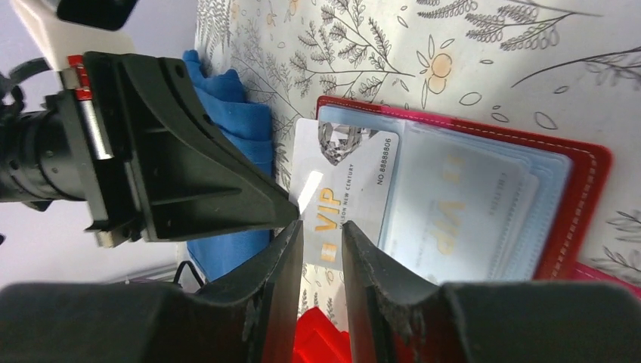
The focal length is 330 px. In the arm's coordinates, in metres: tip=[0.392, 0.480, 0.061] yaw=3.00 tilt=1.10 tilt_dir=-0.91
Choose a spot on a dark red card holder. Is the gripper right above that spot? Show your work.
Dark red card holder: at (590, 156)
Where the gripper would land: (388, 209)
Gap right in the picture ≈ 0.081 m
Gap up in the picture ≈ 0.035 m
Picture right, in the arm's axes = (cos(yaw), sin(yaw)) = (cos(3.00), sin(3.00)) = (-0.990, 0.141)
Picture up, in the arm's axes = (-sin(yaw), cos(yaw)) = (-0.141, -0.990)
Move = gap right × picture right + gap up × picture up = 0.081 × (-0.990, 0.141) + 0.035 × (-0.141, -0.990) = (-0.085, -0.023) m
Target = tip + move = (0.392, 0.480) + (-0.085, -0.023) = (0.307, 0.457) m
Distance to move = √((-0.085)² + (-0.023)²) = 0.088 m
Lined up (within 0.02 m)? 0.088 ≥ 0.02, so no
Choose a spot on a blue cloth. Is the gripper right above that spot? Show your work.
Blue cloth: at (219, 252)
Where the gripper would land: (388, 209)
Gap right in the picture ≈ -0.234 m
Gap up in the picture ≈ -0.102 m
Picture right, in the arm's axes = (cos(yaw), sin(yaw)) = (cos(3.00), sin(3.00)) = (-0.990, 0.141)
Picture up, in the arm's axes = (-sin(yaw), cos(yaw)) = (-0.141, -0.990)
Move = gap right × picture right + gap up × picture up = -0.234 × (-0.990, 0.141) + (-0.102) × (-0.141, -0.990) = (0.246, 0.068) m
Target = tip + move = (0.392, 0.480) + (0.246, 0.068) = (0.638, 0.548) m
Distance to move = √(0.246² + 0.068²) = 0.255 m
Lined up (within 0.02 m)? 0.255 ≥ 0.02, so no
